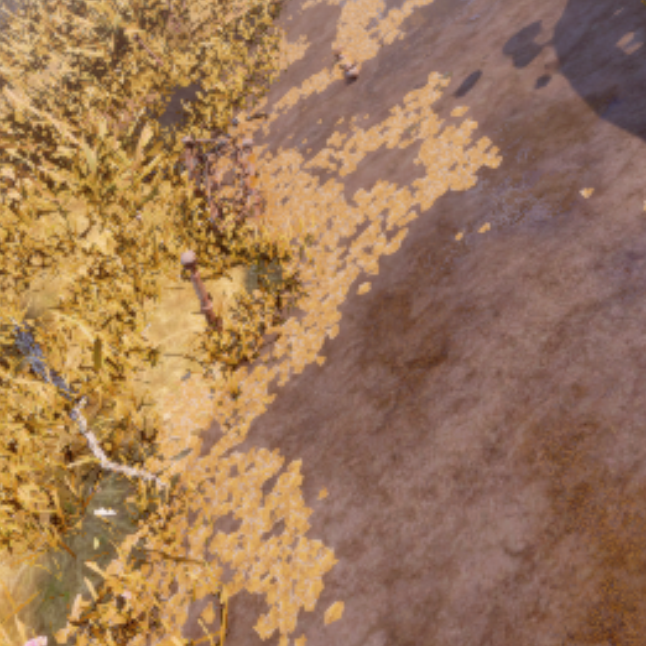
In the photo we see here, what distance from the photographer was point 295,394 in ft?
24.4

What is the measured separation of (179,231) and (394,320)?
374cm

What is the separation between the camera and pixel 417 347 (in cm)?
667

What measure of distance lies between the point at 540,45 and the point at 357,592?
572cm

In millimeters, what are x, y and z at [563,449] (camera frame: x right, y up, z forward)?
(1523, -744, 5188)

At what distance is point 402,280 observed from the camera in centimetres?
734

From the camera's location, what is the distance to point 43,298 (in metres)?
10.6

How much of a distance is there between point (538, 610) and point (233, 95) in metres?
10.7

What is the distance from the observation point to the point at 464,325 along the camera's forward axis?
21.1 feet

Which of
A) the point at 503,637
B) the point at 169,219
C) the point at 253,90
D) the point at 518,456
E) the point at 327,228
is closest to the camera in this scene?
the point at 503,637

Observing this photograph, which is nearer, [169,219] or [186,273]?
[186,273]

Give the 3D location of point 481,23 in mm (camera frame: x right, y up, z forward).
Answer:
(2013, 3785, 9379)

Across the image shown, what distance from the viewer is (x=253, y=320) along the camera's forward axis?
27.9 ft

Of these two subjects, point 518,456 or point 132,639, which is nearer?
point 518,456

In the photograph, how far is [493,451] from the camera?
18.2 ft

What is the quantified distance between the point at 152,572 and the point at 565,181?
4.75m

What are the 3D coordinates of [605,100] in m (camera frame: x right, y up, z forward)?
(2.59, 2.03, 6.85)

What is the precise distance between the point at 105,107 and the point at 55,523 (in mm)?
9504

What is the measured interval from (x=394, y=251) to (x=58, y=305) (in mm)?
4788

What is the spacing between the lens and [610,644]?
14.4 feet

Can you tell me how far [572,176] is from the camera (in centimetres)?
656

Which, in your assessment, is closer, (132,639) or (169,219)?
(132,639)

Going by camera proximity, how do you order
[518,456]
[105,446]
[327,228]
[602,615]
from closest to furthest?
[602,615], [518,456], [105,446], [327,228]
